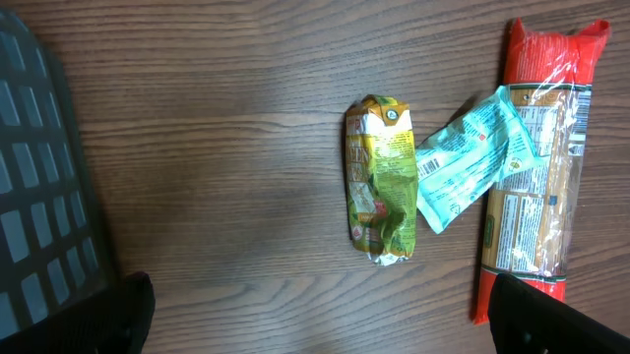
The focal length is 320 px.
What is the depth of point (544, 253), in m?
0.303
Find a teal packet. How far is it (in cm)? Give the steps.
Pixel: (479, 150)
Edge pixels: (447, 125), (489, 187)
Size in the image = sqrt((489 - 447)**2 + (187 - 125)**2) = 75 px
Real size ~ 6.9 cm
Distance = focal length * real size / size in the image = 320 * 6.9 / 75 = 29.4 cm
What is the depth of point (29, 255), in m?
0.174
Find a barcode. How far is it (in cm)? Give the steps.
Pixel: (585, 94)
Edge pixels: (578, 134), (584, 91)
Size in the image = sqrt((584 - 578)**2 + (134 - 91)**2) = 43 px
Real size ~ 3.8 cm
Distance = focal length * real size / size in the image = 320 * 3.8 / 43 = 28.3 cm
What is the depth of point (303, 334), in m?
0.328
